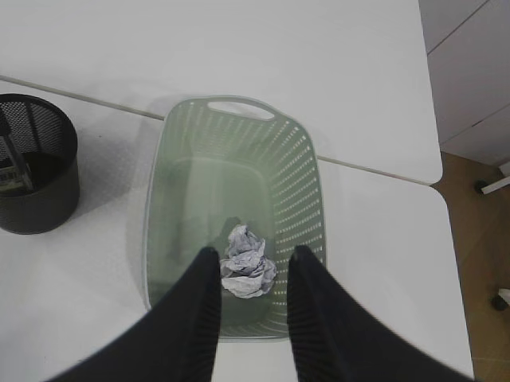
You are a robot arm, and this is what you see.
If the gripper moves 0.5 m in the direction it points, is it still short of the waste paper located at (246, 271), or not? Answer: no
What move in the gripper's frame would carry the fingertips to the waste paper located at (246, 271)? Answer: left by 0.002 m, down by 0.158 m, forward by 0.194 m
